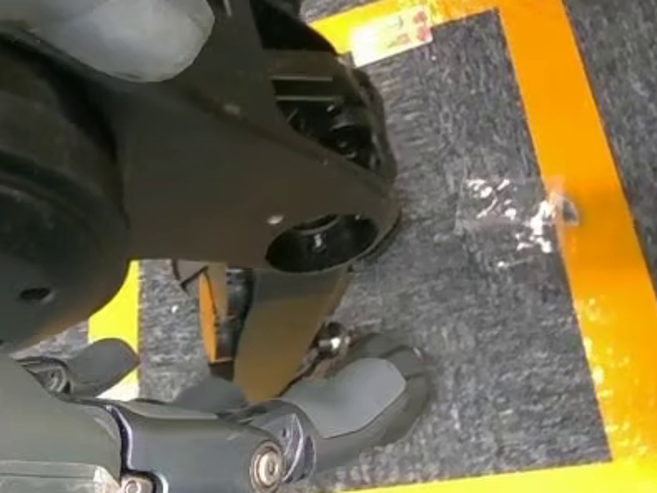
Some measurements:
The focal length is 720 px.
The scene depth at the point at <528, 7> is 29.2in.
In camera coordinates, the point at <426, 79> has a depth of 29.2in.
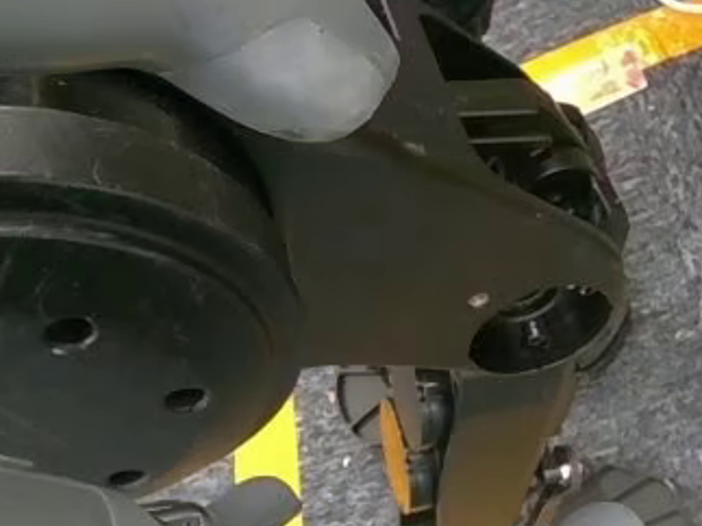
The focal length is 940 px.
The scene depth at the point at <31, 122> is 5.6in.
In camera coordinates, the point at <151, 240> has a depth of 5.8in.
